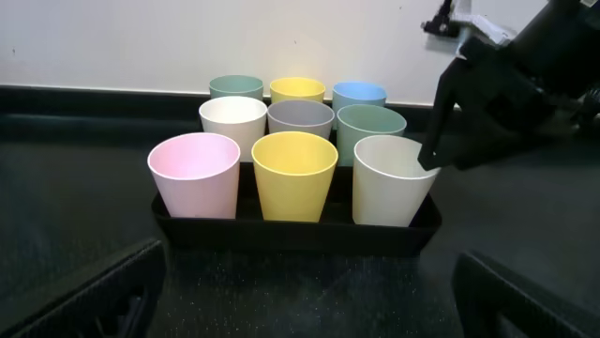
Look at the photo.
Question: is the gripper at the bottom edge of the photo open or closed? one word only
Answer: open

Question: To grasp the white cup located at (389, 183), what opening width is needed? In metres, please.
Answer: 0.070

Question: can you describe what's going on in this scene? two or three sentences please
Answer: several cups in pink, yellow, white, green, grey and blue are arranged in rows, with the front ones in a black tray on a dark surface. a pale wall is behind them. something black, maybe part of a robot, reaches in from the upper right next to a white cup.

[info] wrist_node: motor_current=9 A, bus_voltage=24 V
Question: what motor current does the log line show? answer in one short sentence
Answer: the motor current is 9 A.

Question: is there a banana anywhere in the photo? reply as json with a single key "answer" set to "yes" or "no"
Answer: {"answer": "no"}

